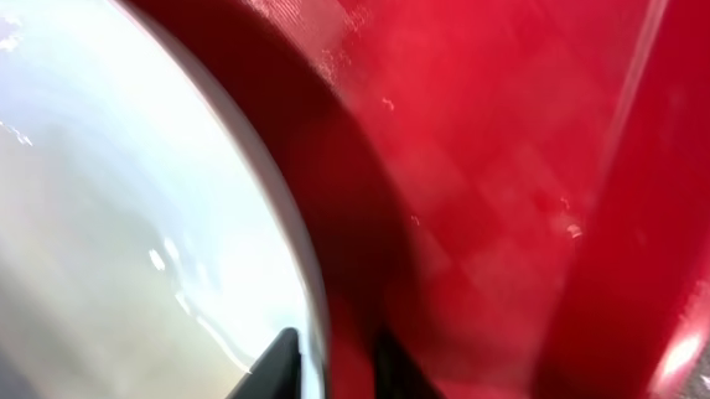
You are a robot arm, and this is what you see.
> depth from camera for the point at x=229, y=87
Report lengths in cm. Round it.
9 cm
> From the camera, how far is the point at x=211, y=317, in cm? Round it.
10 cm
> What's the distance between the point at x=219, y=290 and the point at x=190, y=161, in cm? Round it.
3 cm
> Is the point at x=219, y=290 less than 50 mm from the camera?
no
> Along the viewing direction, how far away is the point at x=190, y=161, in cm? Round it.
9 cm
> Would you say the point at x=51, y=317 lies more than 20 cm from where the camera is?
no
